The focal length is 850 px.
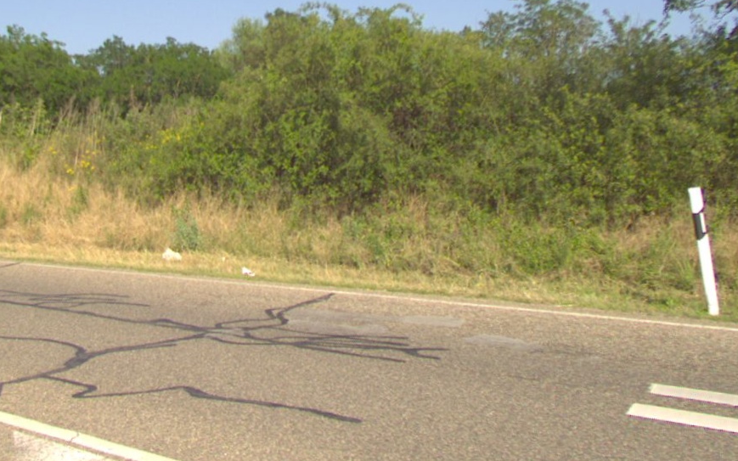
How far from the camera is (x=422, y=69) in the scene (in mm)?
13480

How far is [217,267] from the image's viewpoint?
11.9 meters

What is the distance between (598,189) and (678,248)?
1.43m

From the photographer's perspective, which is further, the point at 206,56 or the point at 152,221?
the point at 206,56

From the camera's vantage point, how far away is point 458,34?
14.9 m

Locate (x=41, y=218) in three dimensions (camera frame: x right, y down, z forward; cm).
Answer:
(-618, -17, 1534)

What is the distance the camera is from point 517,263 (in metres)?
11.2

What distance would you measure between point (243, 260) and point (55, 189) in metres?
5.96

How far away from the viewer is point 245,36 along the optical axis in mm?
75114

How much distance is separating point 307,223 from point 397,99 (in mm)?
2586

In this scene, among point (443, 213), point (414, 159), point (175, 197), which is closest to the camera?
point (443, 213)

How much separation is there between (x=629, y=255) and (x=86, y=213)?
950 cm

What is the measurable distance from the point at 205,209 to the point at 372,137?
3626 millimetres

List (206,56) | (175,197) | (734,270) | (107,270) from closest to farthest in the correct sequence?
1. (734,270)
2. (107,270)
3. (175,197)
4. (206,56)

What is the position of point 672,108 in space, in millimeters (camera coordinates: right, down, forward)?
(3958, -1622, 12211)

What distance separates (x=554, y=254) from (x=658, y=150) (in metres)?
2.33

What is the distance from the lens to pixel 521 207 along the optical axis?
40.9 ft

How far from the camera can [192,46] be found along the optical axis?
53074mm

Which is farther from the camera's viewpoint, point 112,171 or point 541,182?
point 112,171

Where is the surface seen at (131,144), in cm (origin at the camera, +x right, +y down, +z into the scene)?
(-483, -167, 1674)

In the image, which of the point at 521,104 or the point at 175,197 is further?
the point at 175,197

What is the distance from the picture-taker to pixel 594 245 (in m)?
11.2

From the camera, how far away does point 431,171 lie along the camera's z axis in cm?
1329
